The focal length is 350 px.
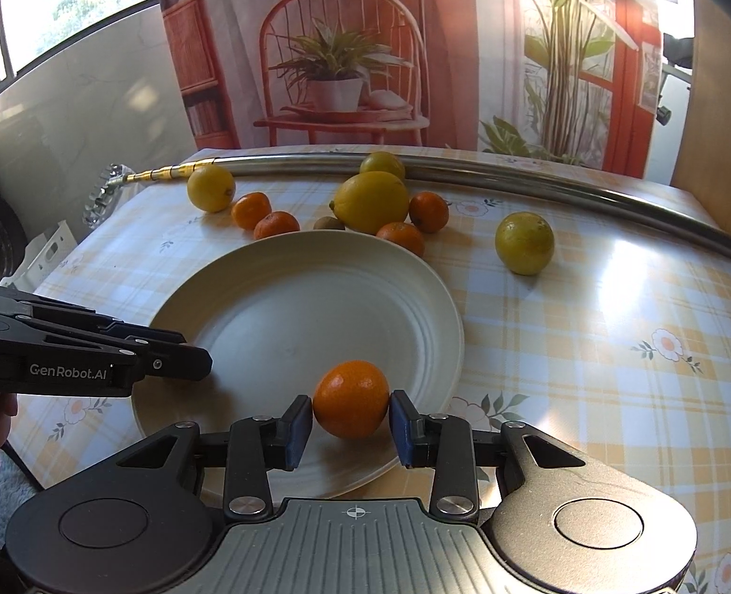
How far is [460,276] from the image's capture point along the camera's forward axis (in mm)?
258

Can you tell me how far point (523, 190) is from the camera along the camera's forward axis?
1.100 feet

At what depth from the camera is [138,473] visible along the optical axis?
0.184 feet

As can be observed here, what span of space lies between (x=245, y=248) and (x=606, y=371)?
26.9cm

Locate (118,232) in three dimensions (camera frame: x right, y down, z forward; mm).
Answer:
(-335, -94, 391)

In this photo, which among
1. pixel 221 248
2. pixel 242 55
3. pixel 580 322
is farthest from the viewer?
pixel 242 55

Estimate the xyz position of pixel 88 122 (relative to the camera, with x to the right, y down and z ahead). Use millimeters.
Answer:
(-1025, -682, 898)

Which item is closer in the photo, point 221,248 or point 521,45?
point 221,248

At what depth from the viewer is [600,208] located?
0.308 meters

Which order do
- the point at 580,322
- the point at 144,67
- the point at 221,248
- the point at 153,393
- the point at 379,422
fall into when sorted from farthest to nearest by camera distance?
the point at 144,67 > the point at 221,248 > the point at 580,322 > the point at 153,393 > the point at 379,422

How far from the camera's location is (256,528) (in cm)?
4.8

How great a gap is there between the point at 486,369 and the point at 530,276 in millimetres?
98

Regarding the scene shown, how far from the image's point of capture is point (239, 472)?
0.066 metres

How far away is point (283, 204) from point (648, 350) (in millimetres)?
367

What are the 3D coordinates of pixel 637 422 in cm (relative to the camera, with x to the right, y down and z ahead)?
(16.1, 7.0, 15.2)

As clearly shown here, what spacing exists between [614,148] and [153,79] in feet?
4.631

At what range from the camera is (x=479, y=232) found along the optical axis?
0.299 meters

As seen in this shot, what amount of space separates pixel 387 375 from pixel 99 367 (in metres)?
0.146

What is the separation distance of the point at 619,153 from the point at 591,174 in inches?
11.53

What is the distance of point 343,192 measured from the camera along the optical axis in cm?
28.1

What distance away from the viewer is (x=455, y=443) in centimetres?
8.2

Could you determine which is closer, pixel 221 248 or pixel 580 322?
pixel 580 322

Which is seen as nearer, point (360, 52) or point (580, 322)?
point (580, 322)
